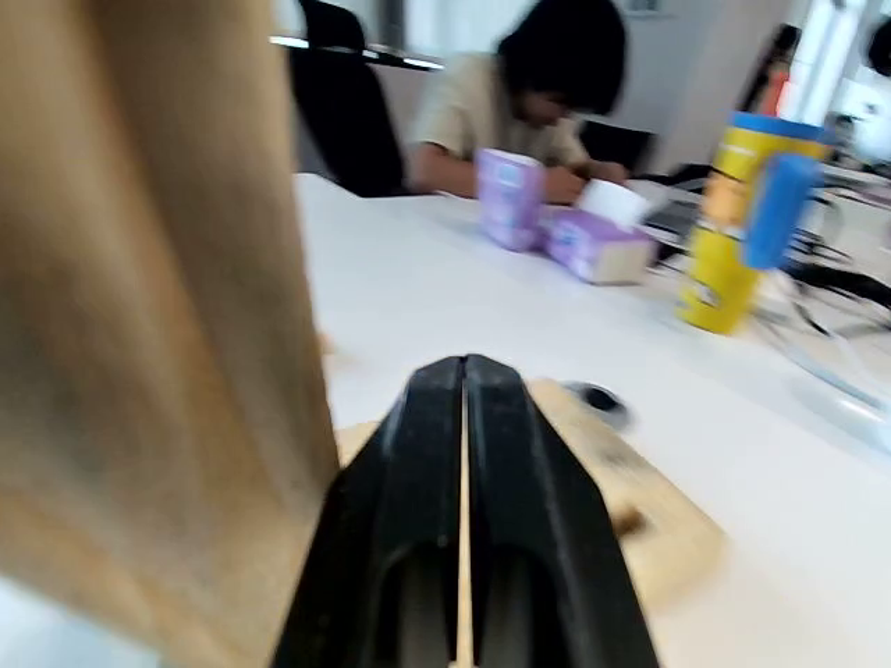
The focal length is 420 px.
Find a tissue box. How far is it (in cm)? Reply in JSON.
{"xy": [604, 253], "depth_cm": 54.6}
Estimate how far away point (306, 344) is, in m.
0.074
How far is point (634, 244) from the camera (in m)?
0.536
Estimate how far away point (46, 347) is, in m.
0.062
